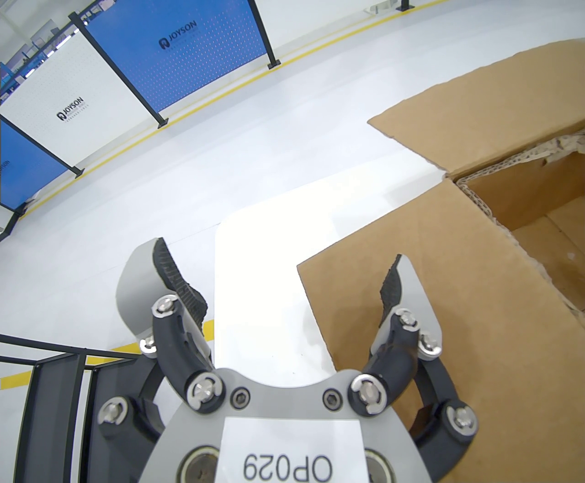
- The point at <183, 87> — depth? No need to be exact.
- Roughly 230 cm
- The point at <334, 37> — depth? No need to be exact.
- Roughly 212 cm
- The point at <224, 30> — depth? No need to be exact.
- Roughly 198 cm
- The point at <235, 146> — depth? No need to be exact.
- Roughly 176 cm
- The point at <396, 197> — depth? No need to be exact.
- Roughly 32 cm
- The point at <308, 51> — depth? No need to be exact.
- Roughly 215 cm
